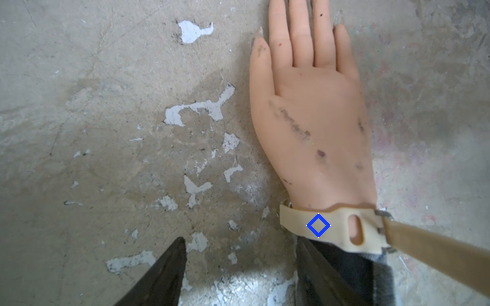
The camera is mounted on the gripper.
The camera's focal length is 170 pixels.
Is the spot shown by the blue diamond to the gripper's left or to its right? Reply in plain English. Should be right.
